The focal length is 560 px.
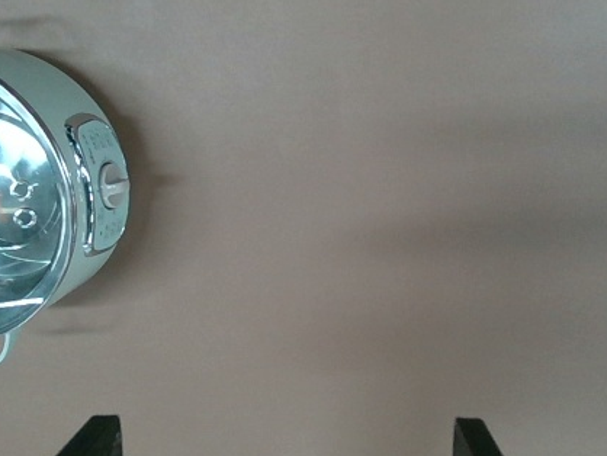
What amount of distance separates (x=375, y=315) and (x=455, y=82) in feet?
0.828

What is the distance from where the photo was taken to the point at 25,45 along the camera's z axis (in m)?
0.553

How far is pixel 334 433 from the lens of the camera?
638 millimetres

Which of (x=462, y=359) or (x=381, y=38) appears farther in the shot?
(x=462, y=359)

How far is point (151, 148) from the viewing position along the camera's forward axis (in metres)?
0.571

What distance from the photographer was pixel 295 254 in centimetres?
59.0

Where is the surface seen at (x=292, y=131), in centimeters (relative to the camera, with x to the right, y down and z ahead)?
(-1.1, -9.5, 55.9)

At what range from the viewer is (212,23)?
1.767 ft

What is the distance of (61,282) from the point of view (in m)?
0.470

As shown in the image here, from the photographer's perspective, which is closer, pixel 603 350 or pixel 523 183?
pixel 523 183

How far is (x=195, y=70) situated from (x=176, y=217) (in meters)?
0.148

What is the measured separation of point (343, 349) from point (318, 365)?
0.033 metres

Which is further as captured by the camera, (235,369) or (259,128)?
(235,369)

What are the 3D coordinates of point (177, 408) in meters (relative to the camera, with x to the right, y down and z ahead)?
(-0.143, 0.206, 0.641)

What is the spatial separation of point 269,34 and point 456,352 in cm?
38.2

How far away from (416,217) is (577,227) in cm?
16.6

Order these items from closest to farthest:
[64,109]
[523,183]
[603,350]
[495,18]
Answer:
[64,109], [495,18], [523,183], [603,350]

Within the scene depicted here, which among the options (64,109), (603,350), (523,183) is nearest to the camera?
(64,109)

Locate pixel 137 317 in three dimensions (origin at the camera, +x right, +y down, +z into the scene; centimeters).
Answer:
(-18.1, 9.7, 61.7)

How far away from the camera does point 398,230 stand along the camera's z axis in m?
0.577

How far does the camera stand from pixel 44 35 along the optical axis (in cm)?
55.0

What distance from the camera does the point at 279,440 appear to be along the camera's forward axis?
0.644 m

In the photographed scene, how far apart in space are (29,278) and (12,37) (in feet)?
0.774
